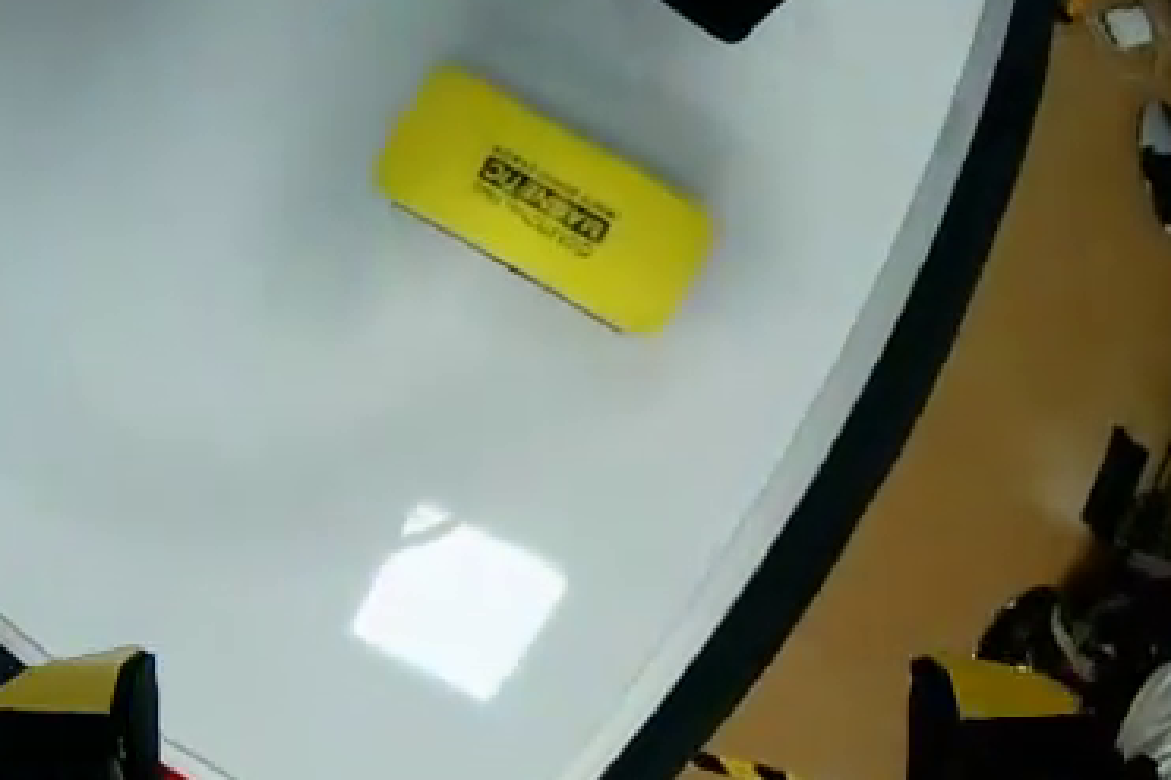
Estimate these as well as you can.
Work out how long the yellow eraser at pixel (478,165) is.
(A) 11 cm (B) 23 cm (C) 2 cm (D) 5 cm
A
